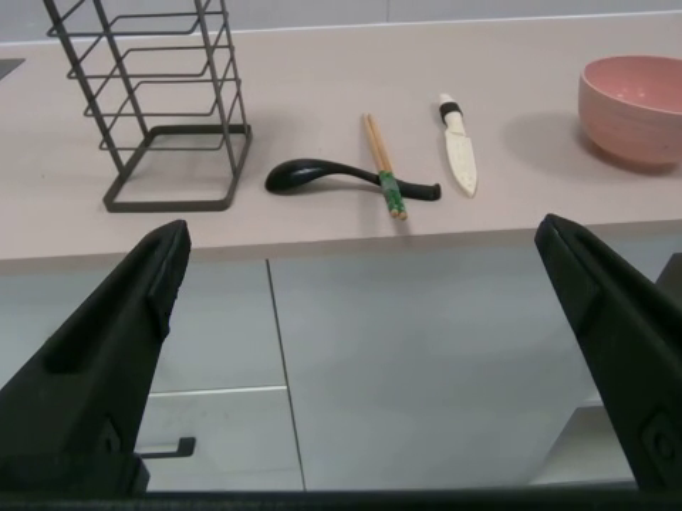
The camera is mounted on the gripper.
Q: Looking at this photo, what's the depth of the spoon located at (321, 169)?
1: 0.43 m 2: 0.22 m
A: 1
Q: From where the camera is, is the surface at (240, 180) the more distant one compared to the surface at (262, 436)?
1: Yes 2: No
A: 2
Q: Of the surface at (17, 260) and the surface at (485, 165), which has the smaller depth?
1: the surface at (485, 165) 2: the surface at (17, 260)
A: 2
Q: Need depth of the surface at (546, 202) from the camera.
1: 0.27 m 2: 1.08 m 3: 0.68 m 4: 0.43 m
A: 4
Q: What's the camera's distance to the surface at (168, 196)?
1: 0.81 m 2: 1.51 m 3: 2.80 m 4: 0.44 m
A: 4
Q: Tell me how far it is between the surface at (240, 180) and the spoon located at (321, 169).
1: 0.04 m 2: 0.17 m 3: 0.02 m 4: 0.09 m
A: 4
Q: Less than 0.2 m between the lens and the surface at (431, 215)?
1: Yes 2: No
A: 2
